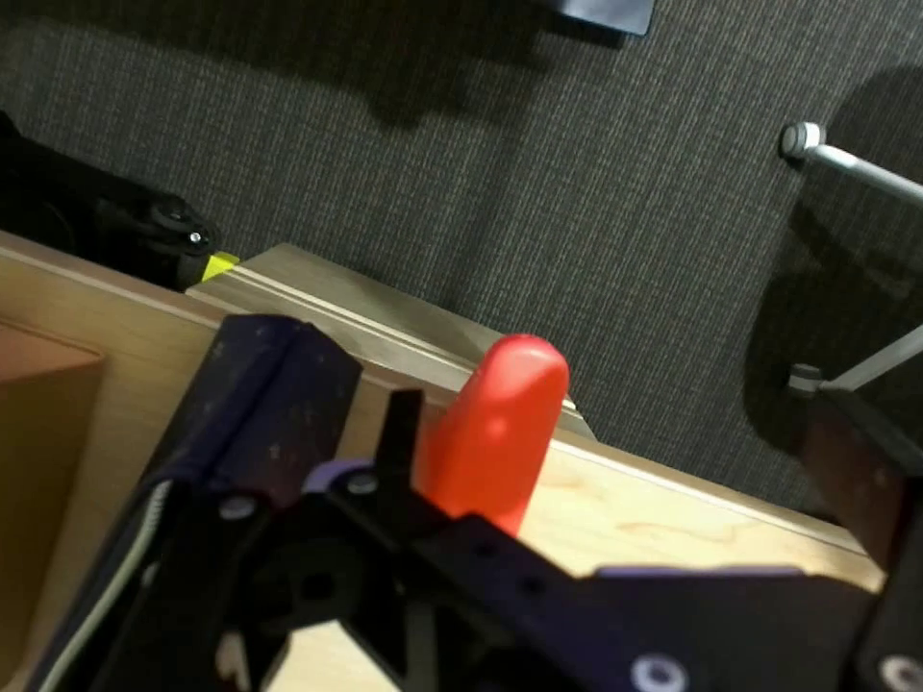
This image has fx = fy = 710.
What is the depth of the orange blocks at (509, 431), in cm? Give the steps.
True size ≈ 4.6 cm
Opposite edges: (445, 410), (549, 445)
Size in the image = √((549 - 445)² + (445 - 410)²) = 110 px
Distance = focal length · true size / size in the image = 710 · 4.6 / 110 = 29.7 cm
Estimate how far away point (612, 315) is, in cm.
110.4
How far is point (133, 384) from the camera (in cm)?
29.0
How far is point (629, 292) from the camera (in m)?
1.097
